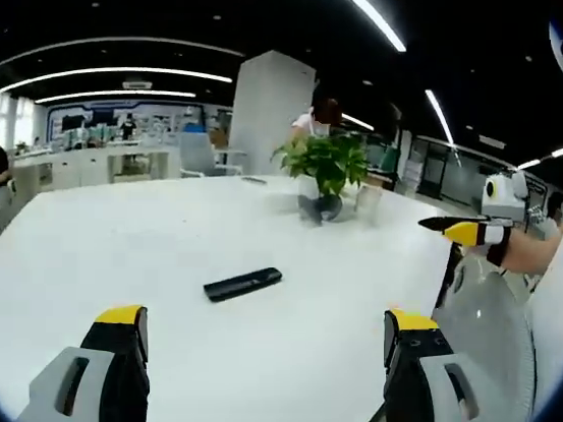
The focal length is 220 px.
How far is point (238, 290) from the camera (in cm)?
35.3
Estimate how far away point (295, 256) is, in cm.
49.6
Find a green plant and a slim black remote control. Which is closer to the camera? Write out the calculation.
Green plant: pixel (333, 160), depth ~ 71.8 cm
Slim black remote control: pixel (240, 285), depth ~ 36.3 cm
Comparison: 36.3 < 71.8
Closer: slim black remote control
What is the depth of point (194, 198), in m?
0.789
